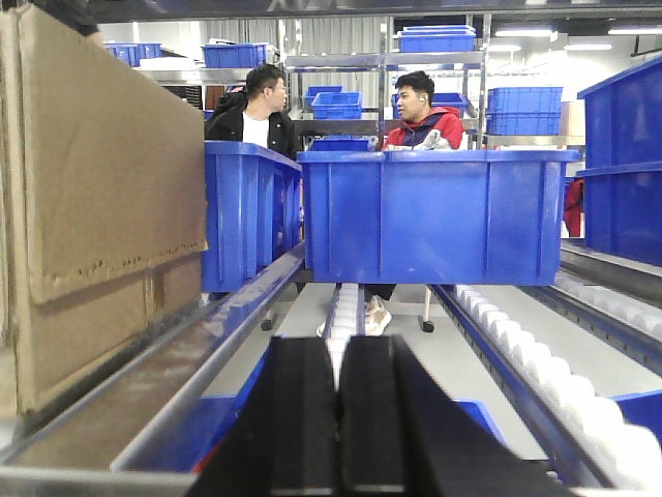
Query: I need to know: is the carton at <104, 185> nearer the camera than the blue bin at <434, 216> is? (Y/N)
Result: Y
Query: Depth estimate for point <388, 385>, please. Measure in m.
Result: roughly 0.098 meters
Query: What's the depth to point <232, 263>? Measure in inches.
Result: roughly 24.8 inches
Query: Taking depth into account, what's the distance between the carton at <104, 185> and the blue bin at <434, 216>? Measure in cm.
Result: roughly 43.1 centimeters
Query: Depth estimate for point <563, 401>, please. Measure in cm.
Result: roughly 31.7 centimeters
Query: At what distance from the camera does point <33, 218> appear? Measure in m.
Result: roughly 0.263 meters
